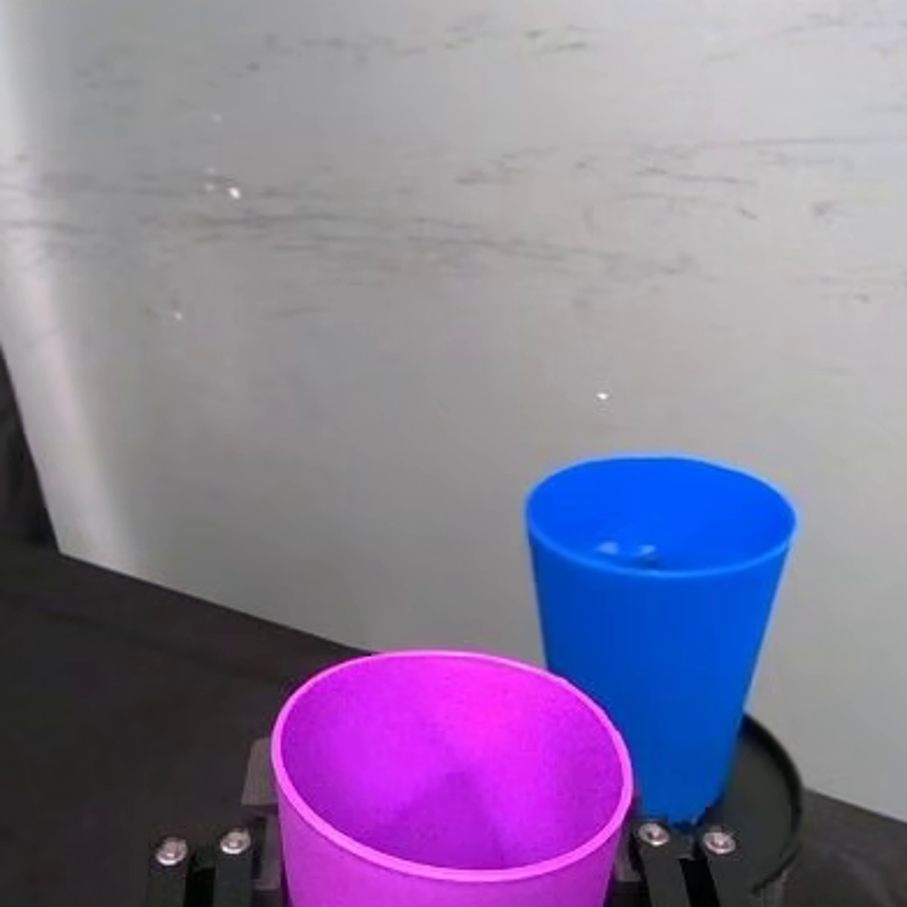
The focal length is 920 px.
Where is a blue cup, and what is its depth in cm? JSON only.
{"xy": [657, 550], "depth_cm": 24.7}
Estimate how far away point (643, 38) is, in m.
0.55
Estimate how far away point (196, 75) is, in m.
0.74
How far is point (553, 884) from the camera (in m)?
0.11
